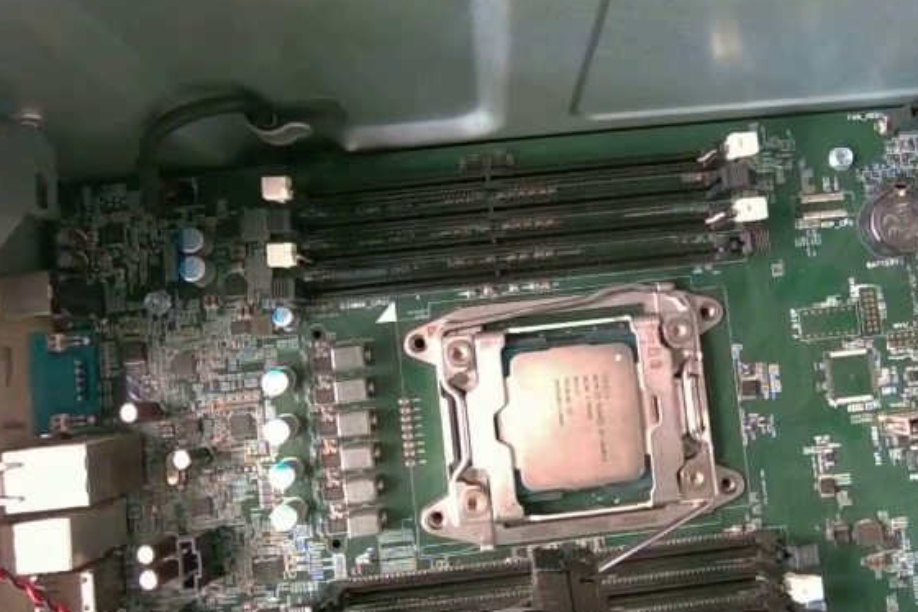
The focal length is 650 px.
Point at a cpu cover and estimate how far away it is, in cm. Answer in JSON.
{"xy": [469, 424], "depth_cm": 20.1}
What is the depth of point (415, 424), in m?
0.206
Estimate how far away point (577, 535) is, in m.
0.205
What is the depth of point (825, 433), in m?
0.211
